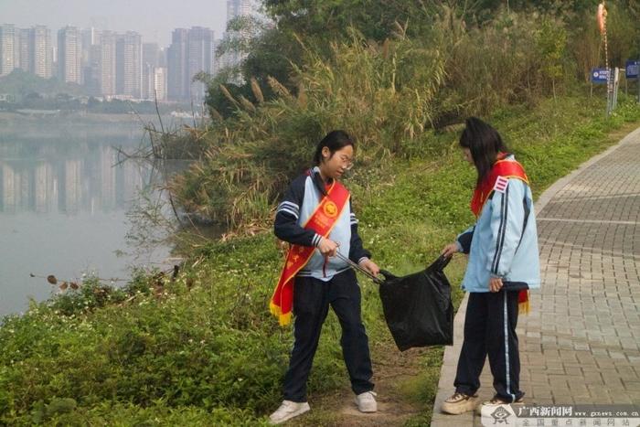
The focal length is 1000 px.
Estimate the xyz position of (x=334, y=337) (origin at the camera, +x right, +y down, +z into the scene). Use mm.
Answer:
(98, 861, 6902)

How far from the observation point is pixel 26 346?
25.1ft

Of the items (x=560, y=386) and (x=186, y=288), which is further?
(x=186, y=288)

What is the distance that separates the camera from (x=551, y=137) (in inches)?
770

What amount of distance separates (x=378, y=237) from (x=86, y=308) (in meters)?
3.26

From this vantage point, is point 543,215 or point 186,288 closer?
point 186,288

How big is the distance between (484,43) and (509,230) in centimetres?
2004

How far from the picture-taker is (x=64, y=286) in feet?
31.1

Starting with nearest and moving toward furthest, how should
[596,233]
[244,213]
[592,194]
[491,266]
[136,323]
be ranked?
1. [491,266]
2. [136,323]
3. [596,233]
4. [592,194]
5. [244,213]

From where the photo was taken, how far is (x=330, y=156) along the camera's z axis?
17.3 ft

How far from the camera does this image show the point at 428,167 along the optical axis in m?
18.6

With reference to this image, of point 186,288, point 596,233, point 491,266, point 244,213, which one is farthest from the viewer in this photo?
point 244,213

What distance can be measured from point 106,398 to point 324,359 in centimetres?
140

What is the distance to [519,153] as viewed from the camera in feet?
57.0

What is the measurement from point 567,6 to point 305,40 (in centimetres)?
827

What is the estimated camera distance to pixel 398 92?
20.9m

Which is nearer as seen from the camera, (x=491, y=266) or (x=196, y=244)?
(x=491, y=266)

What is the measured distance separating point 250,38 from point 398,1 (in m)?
8.74

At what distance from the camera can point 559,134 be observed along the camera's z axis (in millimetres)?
19938

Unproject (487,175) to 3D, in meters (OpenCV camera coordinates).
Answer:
(0.84, -0.19, 4.99)

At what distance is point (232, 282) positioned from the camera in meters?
9.16

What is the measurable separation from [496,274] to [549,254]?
5367 millimetres

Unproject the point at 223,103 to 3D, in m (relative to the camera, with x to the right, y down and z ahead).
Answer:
(-3.30, -3.75, 34.09)
